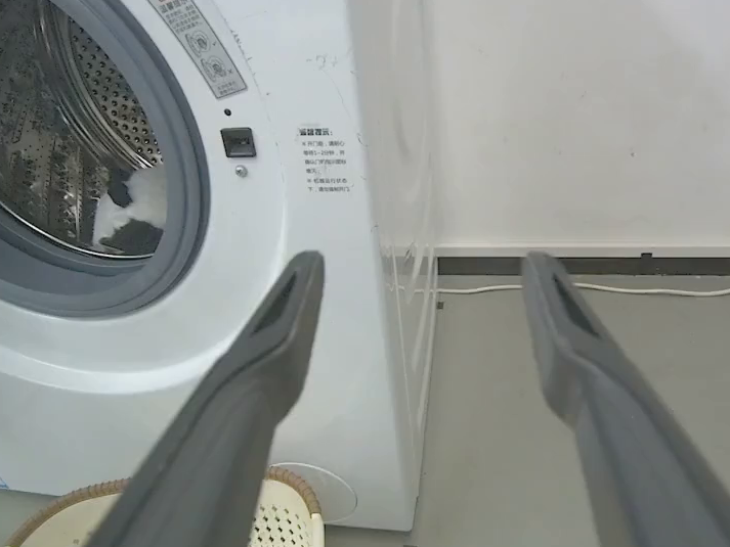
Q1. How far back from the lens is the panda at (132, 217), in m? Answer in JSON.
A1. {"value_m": 0.579}

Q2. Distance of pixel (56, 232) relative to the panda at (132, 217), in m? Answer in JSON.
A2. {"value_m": 0.092}

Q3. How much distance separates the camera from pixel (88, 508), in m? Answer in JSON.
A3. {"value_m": 0.533}

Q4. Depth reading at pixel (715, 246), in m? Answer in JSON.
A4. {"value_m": 0.861}

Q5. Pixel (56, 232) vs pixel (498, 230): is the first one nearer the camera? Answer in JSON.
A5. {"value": true}

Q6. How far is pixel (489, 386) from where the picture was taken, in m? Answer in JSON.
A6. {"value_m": 0.773}

